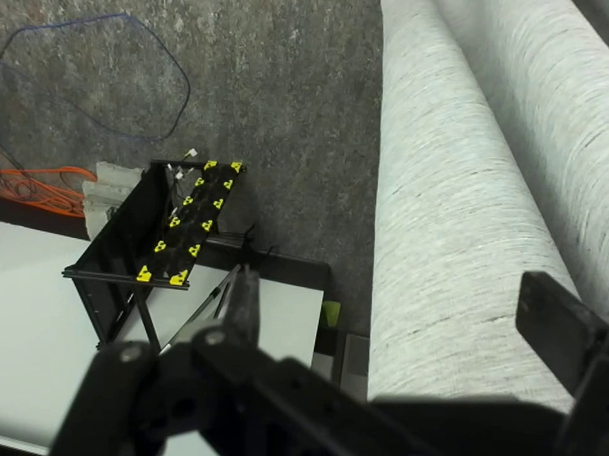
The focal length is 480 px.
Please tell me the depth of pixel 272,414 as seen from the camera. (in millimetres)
88
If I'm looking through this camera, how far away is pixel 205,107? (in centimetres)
194.1
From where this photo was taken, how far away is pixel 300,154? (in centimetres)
198.0
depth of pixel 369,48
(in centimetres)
166.8
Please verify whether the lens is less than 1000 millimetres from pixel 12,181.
No
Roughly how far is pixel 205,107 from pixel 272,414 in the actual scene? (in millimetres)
1966
